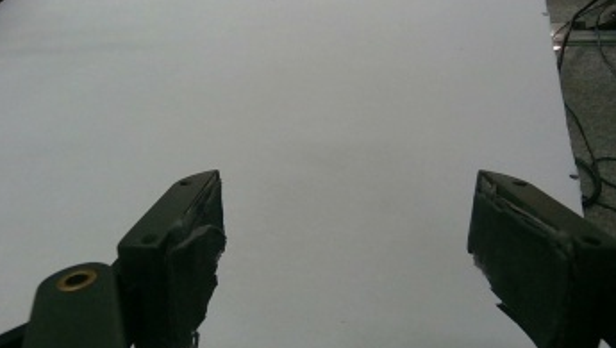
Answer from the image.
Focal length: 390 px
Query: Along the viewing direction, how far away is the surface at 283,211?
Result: Approximately 19.7 cm.
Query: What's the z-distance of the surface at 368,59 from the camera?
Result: 25.3 cm.
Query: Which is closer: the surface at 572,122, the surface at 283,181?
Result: Going with the surface at 283,181.
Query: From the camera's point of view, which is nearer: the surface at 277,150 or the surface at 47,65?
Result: The surface at 277,150 is closer to the camera.
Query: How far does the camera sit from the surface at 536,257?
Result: Estimated at 7.2 cm.
